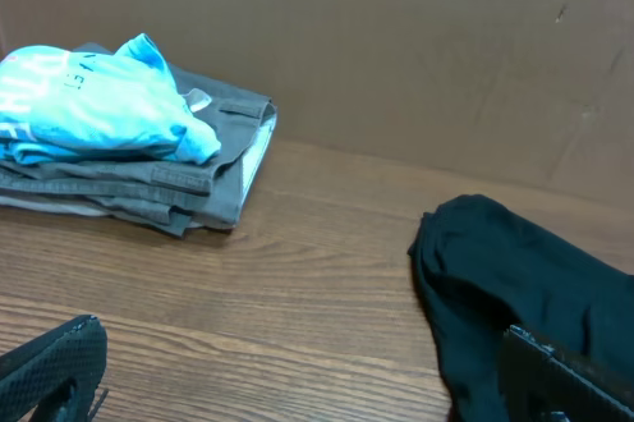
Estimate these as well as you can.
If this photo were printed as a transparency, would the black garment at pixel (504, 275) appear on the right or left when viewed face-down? Left
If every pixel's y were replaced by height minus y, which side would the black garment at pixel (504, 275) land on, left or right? Right
